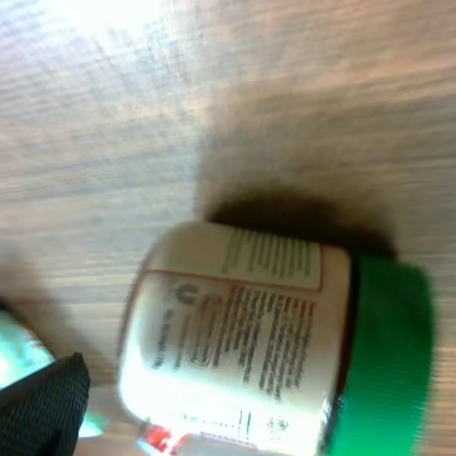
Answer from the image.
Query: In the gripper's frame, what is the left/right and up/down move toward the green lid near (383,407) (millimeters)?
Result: 27 to the right, 18 down
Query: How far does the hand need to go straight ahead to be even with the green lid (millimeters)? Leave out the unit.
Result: 8
